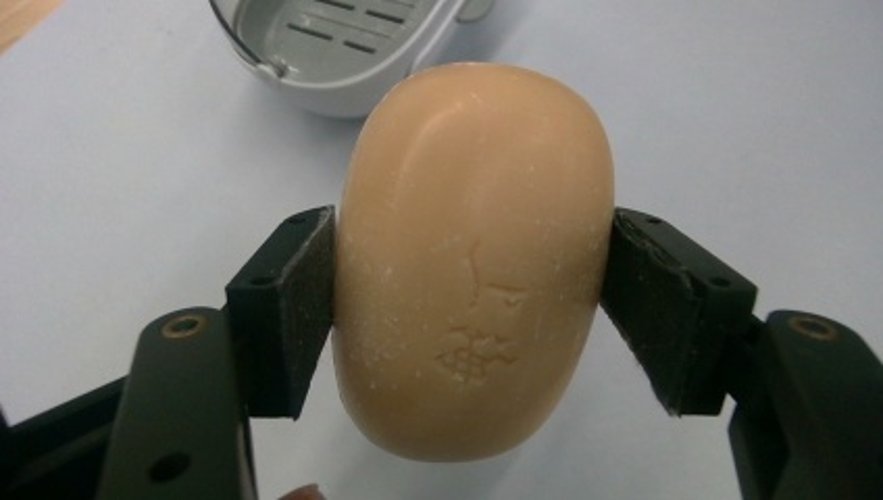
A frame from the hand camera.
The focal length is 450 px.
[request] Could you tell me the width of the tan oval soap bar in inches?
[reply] ~2.2 in
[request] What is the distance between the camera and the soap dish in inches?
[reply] ~7.8 in
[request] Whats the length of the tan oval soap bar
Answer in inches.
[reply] ~3.2 in
